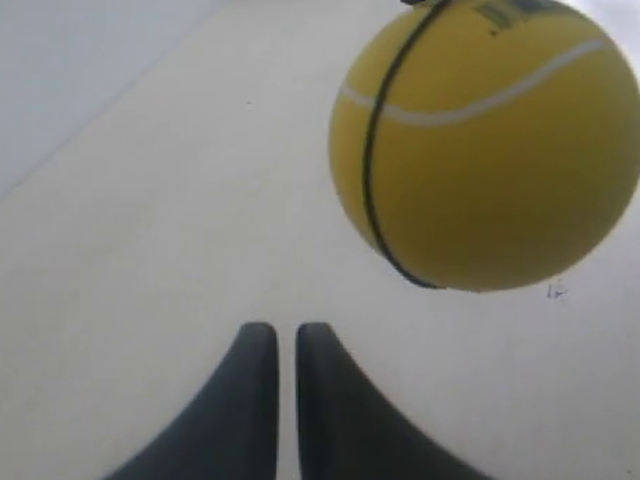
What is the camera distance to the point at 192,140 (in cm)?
62.7

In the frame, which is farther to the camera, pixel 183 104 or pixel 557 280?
pixel 183 104

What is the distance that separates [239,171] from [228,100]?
0.460 ft

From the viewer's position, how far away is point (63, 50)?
639 mm

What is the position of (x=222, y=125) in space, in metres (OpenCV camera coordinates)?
(-0.092, -0.108, 0.639)

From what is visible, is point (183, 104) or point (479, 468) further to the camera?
point (183, 104)

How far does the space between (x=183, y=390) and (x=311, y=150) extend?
10.00 inches

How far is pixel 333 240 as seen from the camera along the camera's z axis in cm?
47.6

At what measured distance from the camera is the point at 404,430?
3.00 inches

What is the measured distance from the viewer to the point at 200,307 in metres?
0.446

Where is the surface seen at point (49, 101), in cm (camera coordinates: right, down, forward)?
(-25.5, -13.0, 63.3)

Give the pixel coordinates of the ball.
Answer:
(486, 142)

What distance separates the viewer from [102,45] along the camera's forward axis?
687 mm

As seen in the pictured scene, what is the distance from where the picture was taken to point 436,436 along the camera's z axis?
0.344 meters

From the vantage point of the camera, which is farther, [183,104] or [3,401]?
[183,104]

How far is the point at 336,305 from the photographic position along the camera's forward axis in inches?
16.78

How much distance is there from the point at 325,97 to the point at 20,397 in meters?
0.380

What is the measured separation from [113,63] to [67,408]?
42.7 centimetres
